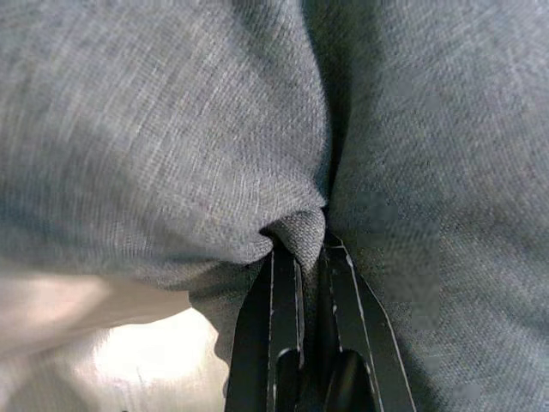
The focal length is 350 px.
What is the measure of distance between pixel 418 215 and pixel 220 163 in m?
0.04

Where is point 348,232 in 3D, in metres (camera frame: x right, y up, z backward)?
(0.018, -0.007, -0.088)

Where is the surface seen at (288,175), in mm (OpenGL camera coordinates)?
(2, 6, -76)

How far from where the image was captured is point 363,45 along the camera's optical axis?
0.06 m

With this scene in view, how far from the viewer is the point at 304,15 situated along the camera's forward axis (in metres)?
0.06

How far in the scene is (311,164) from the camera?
78 mm

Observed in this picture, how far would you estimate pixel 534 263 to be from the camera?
73mm

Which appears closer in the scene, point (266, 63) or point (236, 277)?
point (266, 63)

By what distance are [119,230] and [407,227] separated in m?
0.06

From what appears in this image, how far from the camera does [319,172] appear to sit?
3.19 inches

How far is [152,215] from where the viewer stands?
61 millimetres

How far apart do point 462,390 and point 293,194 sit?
2.24 inches

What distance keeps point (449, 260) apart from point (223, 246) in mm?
50

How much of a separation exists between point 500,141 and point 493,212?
15 mm

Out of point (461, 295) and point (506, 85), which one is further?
point (461, 295)

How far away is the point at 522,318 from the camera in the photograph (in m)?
0.08

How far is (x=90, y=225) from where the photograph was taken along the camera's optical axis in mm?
61

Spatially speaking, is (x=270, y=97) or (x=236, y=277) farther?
(x=236, y=277)

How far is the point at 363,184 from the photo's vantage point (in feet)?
0.26

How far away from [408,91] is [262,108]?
2.7cm

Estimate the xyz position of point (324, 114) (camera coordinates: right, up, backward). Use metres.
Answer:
(0.010, 0.018, -0.072)
